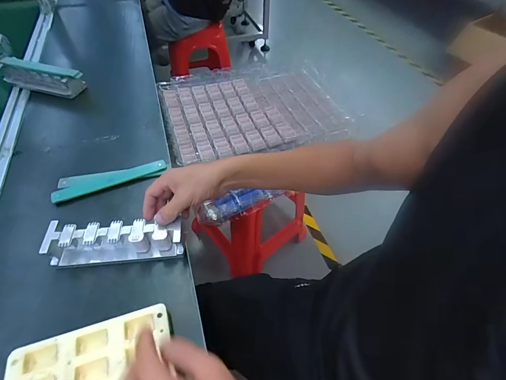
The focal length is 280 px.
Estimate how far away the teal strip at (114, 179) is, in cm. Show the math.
Edges: (51, 193), (165, 161)
True span ≈ 21.7 cm
Span in the image = √((165 − 51)² + (193 − 161)²) = 118 px
Depth = focal length × true span ÷ span in the image = 280 × 21.7 ÷ 118 = 51.5 cm
